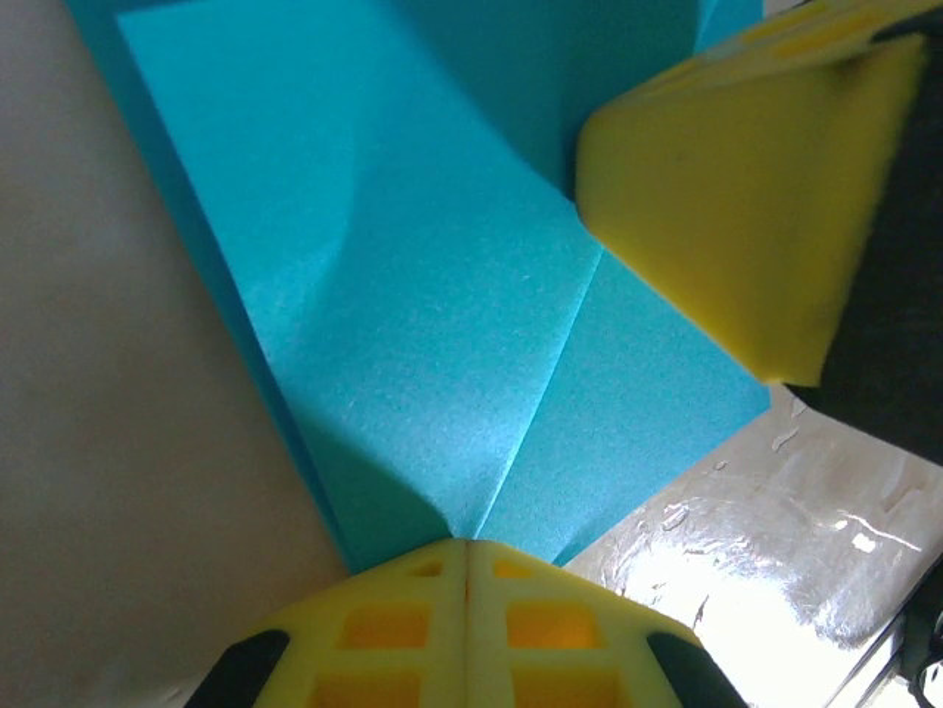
Query: Relative move from jaws to the teal paper near (428, 325)? (Unit: mm)
Result: left 5, up 42, forward 1
